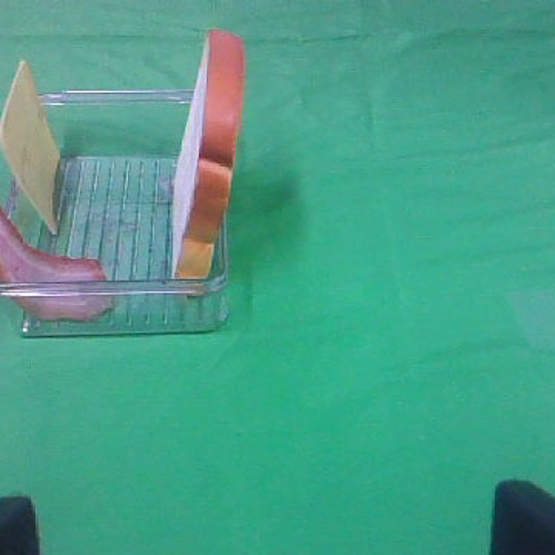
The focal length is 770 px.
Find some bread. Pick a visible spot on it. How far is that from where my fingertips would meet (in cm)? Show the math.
Where the fingertips would meet: pixel (258, 542), depth ≈ 12.0 cm
Bread: pixel (204, 168), depth ≈ 41.1 cm
Ahead = object depth - fingertip depth = 41.1 - 12.0 = 29.1 cm
Right of the fingertips ≈ -2.8 cm
Down from the fingertips ≈ -12.4 cm
Total distance = √(ahead² + right² + down²) = √(29.1² + (-2.8)² + (-12.4)²) = 31.8 cm
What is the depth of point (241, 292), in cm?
48.7
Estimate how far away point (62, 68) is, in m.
0.644
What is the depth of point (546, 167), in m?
0.572
